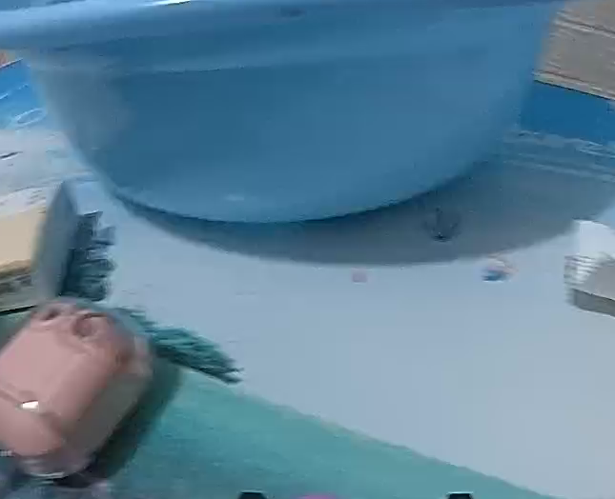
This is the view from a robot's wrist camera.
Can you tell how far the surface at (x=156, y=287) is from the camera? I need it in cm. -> 18.5 cm
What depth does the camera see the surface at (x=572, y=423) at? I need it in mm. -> 136 mm
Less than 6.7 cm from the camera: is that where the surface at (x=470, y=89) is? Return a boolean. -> false
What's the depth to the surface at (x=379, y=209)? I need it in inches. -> 8.2 in
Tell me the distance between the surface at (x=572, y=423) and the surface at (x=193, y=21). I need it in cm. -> 13.1 cm
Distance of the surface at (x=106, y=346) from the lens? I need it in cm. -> 13.6 cm
